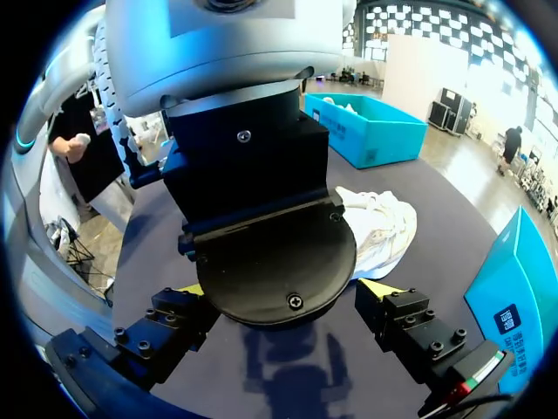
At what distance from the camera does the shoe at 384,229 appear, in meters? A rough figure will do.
Depth: 0.20 meters.

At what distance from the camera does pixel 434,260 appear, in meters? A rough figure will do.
Depth: 0.27 meters.

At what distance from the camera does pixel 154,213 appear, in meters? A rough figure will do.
Depth: 0.37 meters.

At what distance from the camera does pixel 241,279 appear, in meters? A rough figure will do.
Depth: 0.06 meters.

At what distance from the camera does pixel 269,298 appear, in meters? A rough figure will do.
Depth: 0.06 meters.

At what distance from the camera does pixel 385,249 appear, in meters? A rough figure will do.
Depth: 0.23 meters.

